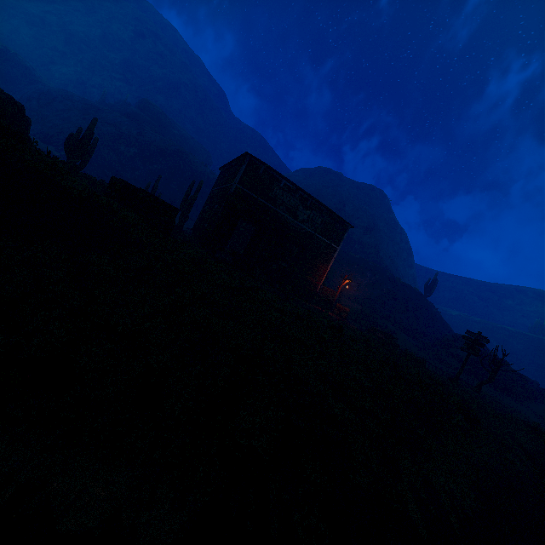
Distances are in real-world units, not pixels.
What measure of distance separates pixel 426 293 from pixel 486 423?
3206cm

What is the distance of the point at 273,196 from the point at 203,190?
101 ft

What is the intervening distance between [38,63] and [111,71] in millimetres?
15037

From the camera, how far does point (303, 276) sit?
21.9m

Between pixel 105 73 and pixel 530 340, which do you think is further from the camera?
pixel 105 73

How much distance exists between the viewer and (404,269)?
187ft

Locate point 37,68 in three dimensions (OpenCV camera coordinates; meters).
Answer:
(-52.17, -45.35, 60.59)

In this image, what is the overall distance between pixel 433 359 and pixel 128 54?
4208 inches

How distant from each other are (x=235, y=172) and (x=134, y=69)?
85.2 meters

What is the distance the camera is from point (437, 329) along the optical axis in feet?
122

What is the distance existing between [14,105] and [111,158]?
94.5ft

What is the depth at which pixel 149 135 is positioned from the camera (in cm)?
4556

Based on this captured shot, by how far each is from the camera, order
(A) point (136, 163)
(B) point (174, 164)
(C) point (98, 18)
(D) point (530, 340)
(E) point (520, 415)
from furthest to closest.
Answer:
(C) point (98, 18) > (D) point (530, 340) > (B) point (174, 164) > (A) point (136, 163) > (E) point (520, 415)

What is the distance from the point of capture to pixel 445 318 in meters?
66.2

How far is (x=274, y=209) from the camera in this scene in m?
19.7

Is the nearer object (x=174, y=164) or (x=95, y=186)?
(x=95, y=186)

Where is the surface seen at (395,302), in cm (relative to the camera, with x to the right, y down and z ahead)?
(1593, 391, 3528)

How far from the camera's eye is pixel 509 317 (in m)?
75.1

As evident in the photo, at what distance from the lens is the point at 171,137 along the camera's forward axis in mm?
53969

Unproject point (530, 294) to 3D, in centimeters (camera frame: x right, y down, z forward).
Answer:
(7368, 619, 7769)

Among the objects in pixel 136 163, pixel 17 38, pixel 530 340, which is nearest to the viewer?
pixel 136 163

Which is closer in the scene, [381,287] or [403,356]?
[403,356]

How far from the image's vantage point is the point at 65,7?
75.9 m
